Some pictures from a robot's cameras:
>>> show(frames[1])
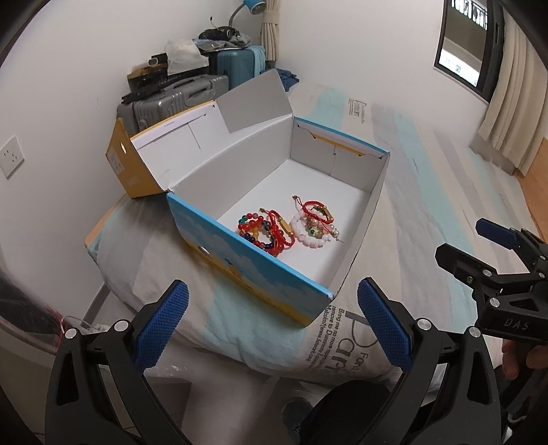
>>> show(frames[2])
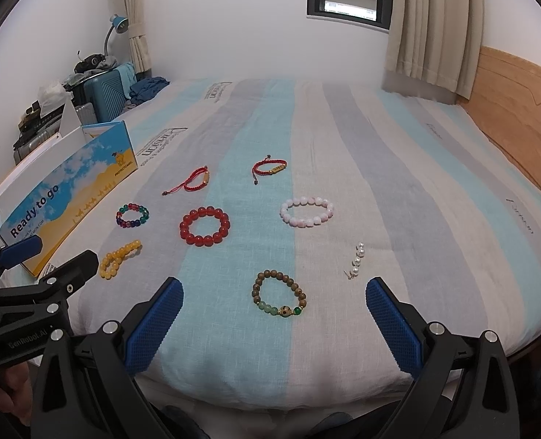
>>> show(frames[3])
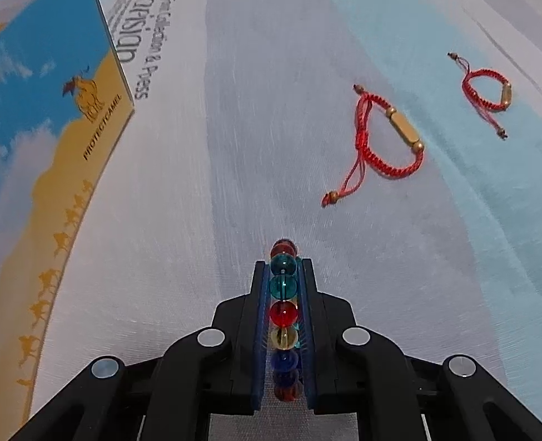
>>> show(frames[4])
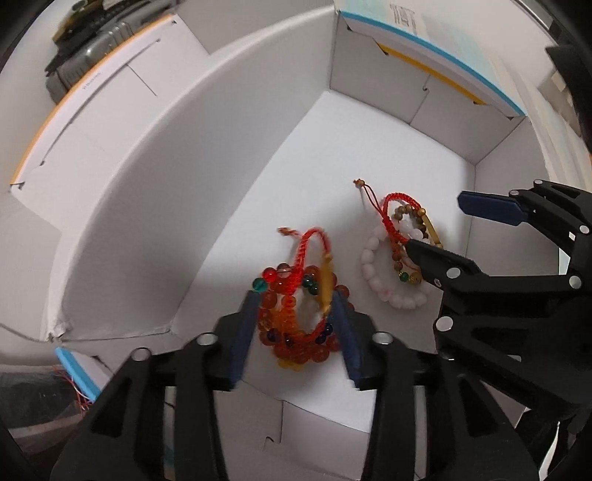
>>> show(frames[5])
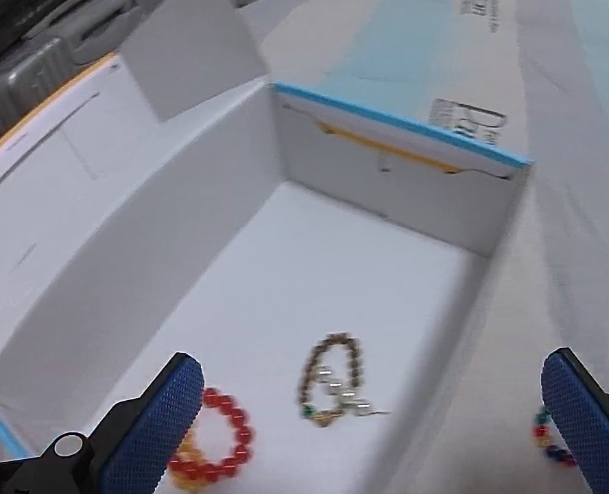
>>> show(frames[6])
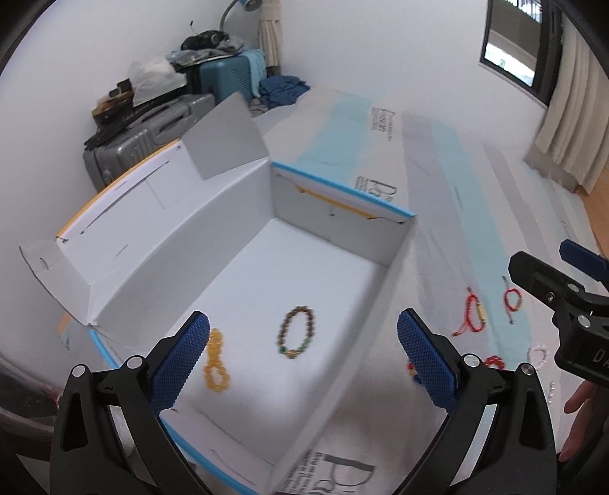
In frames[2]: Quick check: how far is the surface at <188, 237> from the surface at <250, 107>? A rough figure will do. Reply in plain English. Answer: That's roughly 27 inches.
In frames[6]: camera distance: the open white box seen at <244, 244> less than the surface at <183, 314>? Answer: No
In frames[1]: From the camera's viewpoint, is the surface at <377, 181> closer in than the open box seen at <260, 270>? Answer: No
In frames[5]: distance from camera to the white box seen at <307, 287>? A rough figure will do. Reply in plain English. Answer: That's 14 inches.
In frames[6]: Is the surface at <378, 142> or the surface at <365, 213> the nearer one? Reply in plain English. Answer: The surface at <365, 213> is the nearer one.
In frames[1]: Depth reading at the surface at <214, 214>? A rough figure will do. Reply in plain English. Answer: Close to 14 inches.
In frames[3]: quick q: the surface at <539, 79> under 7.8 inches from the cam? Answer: No
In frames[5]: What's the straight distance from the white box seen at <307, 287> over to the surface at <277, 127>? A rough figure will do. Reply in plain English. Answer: I'd say 6 inches.
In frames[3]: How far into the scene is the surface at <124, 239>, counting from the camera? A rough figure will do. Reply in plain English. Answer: 7 inches.
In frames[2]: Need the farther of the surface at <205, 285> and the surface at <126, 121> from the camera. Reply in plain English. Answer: That's the surface at <126, 121>.
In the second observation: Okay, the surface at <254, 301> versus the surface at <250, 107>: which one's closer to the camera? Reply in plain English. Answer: The surface at <254, 301> is nearer the lens.
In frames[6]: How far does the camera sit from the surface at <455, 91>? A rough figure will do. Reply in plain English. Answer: Somewhere near 30 inches.
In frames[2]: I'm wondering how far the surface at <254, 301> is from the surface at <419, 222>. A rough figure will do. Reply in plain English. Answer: Straight line: 12 inches.
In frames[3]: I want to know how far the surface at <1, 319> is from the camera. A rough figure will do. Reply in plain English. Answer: I'd say 5 inches.
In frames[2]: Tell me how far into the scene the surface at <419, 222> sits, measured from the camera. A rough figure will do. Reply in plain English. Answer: 13 inches or so.
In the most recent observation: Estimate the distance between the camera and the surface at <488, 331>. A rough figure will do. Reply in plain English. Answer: 11 inches, roughly.
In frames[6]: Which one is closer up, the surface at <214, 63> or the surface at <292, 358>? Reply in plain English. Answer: The surface at <292, 358> sits closer.
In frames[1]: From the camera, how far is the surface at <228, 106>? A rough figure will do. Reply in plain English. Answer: The camera is 20 inches from the surface at <228, 106>.
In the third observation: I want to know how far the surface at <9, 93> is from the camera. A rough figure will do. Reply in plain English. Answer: I'd estimate 4 inches.
